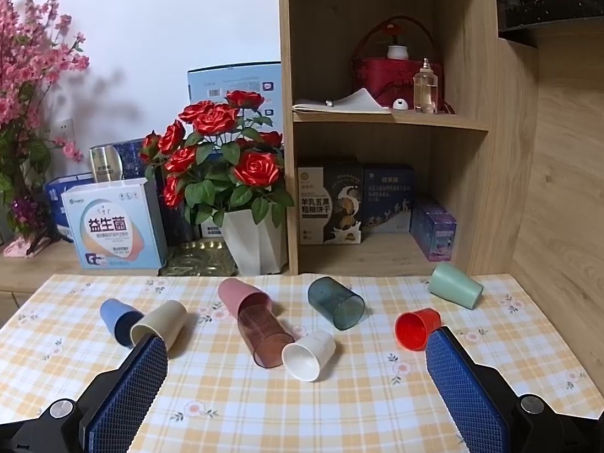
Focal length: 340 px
Putting the blue cup at (x=117, y=316) and the white cup at (x=303, y=357) in a lunchbox without changing their sideways order in the image, on which side does the white cup at (x=303, y=357) end up: left or right?
Answer: right
To make the mint cup at (x=451, y=283) bump the white cup at (x=303, y=357) by a sideways shove, should the shove go rightward or leftward, as the camera sees it?
Answer: leftward
If the two objects switched spots, which would shift left in the camera's view, the beige cup at (x=166, y=321) or the mint cup at (x=451, y=283)?
Answer: the mint cup
Suppose a camera move to centre the beige cup at (x=166, y=321) is too large. Which side of centre will the beige cup at (x=166, y=321) end up on, right or left?
Answer: right
If the left and right halves of the photo were swapped, would the blue cup at (x=117, y=316) end up in the right half?
Answer: yes
